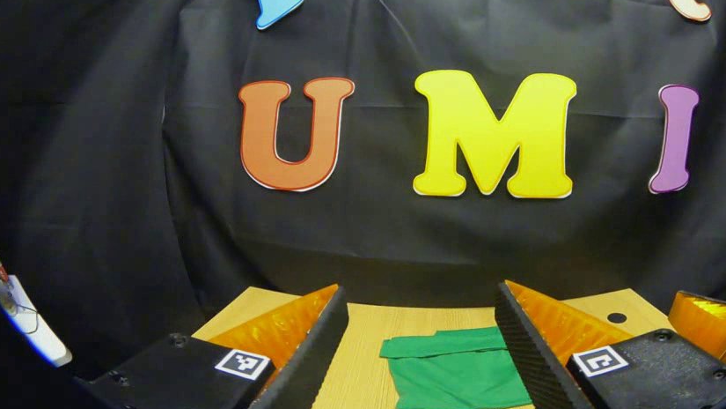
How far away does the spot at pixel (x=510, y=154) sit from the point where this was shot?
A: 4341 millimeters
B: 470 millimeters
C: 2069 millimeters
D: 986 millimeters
B
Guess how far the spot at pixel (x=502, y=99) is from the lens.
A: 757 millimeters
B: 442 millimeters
B
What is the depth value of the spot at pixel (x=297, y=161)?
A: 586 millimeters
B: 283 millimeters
A
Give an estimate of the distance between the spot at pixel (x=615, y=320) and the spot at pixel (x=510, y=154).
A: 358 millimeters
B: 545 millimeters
B
